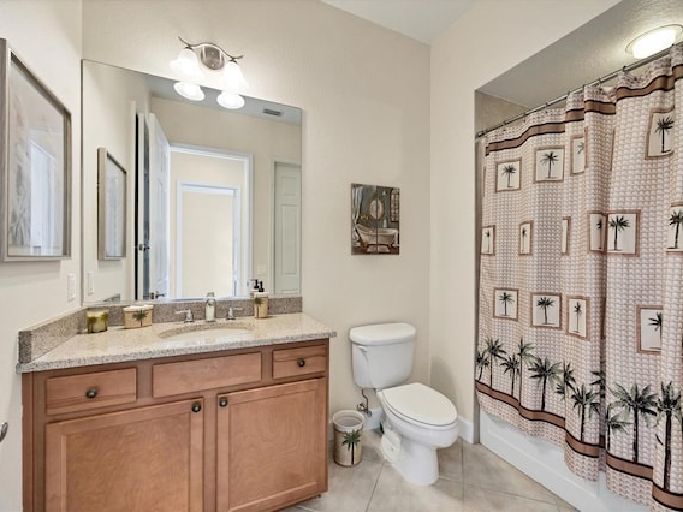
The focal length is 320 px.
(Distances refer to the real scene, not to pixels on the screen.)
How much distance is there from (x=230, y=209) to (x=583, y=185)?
1.80 metres

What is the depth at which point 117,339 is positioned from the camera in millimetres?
1394

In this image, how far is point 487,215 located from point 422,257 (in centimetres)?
57

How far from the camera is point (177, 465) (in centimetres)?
130

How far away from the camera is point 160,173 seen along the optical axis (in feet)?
5.86

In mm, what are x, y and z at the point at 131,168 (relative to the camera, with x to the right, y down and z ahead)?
(-1103, -461, 1761)

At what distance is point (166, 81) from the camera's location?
1740mm

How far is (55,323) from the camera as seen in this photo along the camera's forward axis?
1.26 metres

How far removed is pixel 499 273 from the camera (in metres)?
1.87

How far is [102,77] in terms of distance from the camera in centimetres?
163

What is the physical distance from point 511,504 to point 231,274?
1.86 meters

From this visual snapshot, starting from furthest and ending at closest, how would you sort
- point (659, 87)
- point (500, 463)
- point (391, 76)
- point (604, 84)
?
point (391, 76) > point (500, 463) > point (604, 84) > point (659, 87)

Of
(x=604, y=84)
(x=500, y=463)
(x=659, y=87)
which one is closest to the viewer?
(x=659, y=87)

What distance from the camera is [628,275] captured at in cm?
126

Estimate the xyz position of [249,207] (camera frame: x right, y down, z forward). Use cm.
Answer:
(-54, -29, 195)

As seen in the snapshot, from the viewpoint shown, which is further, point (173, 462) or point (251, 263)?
point (251, 263)

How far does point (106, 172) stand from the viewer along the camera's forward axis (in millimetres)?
1638

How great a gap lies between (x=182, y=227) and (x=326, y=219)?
82 centimetres

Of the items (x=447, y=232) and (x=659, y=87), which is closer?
(x=659, y=87)

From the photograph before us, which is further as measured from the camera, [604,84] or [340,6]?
[340,6]

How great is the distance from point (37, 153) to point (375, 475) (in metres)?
2.08

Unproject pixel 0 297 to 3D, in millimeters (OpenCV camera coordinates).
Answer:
(-976, 119, 973)

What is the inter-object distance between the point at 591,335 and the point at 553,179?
77 cm
